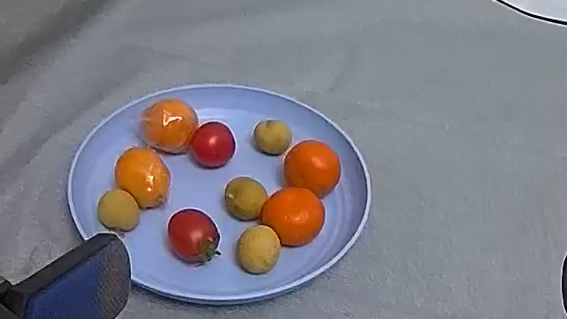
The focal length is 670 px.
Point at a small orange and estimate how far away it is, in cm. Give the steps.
Pixel: (310, 166)
Edge pixels: (285, 156), (340, 176)
Size in pixels = √((340 - 285)² + (176 - 156)²) = 59 px
Real size ≈ 3.8 cm
Distance from the camera = focal length × real size / size in pixels = 670 × 3.8 / 59 = 43.2 cm
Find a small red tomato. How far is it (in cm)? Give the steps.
Pixel: (192, 234)
Edge pixels: (193, 209), (193, 264)
Size in pixels = 264 - 209 = 55 px
Real size ≈ 3.2 cm
Distance from the camera = focal length × real size / size in pixels = 670 × 3.2 / 55 = 39.0 cm
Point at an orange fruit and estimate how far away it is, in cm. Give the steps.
Pixel: (296, 214)
Edge pixels: (274, 192), (314, 237)
Size in pixels = √((314 - 274)² + (237 - 192)²) = 60 px
Real size ≈ 3.6 cm
Distance from the camera = focal length × real size / size in pixels = 670 × 3.6 / 60 = 40.2 cm
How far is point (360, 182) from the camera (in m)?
0.429
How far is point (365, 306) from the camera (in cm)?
37.5
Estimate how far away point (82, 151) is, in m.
0.415
